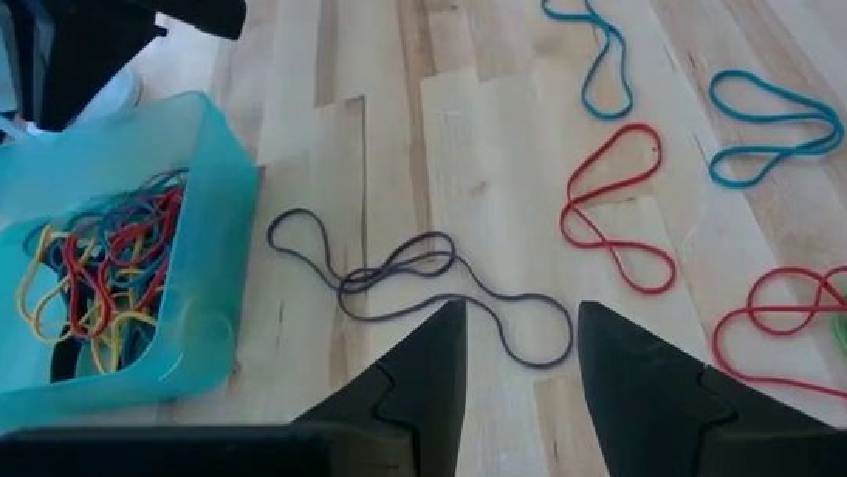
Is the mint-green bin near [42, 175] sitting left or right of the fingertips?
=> For the mint-green bin, it's left.
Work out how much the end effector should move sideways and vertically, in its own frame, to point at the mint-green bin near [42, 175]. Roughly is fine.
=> Move 330 mm to the left and 28 mm down.
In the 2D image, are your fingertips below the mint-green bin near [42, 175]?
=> Yes.
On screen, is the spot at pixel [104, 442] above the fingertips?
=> No.
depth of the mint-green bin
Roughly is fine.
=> Close to 363 mm.
